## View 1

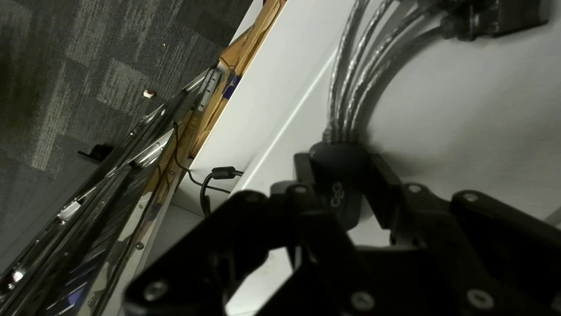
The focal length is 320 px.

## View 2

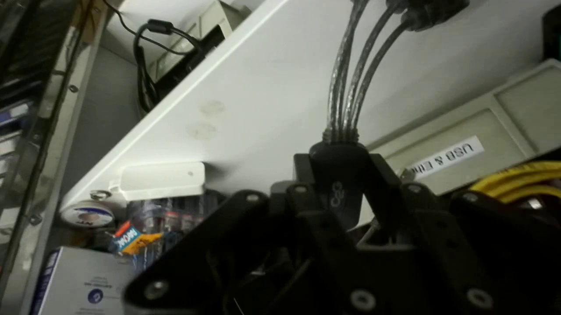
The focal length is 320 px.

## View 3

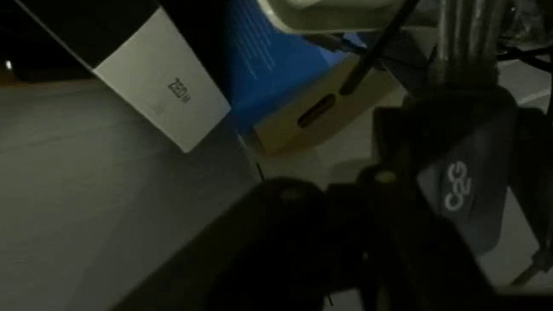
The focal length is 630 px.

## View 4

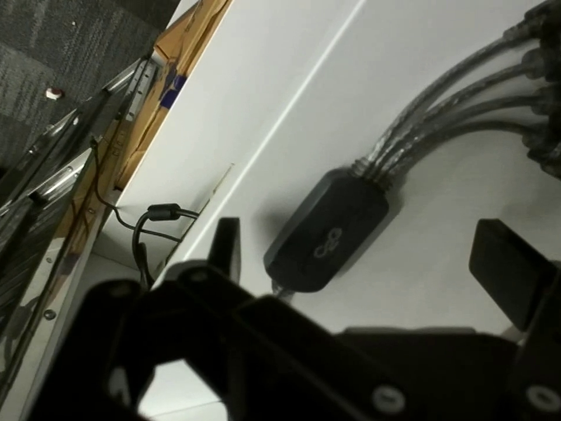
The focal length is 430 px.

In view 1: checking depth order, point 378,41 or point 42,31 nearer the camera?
point 378,41

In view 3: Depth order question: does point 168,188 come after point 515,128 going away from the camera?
yes

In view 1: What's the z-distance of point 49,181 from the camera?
1.63 m

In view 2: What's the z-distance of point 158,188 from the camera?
0.27 m

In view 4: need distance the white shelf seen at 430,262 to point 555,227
0.06 m

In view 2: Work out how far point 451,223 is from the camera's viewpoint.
0.10 m

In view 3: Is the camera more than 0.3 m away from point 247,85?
yes

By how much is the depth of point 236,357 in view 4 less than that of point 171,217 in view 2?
0.20 m

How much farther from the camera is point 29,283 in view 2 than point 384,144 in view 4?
0.12 m

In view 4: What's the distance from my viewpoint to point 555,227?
0.19 m

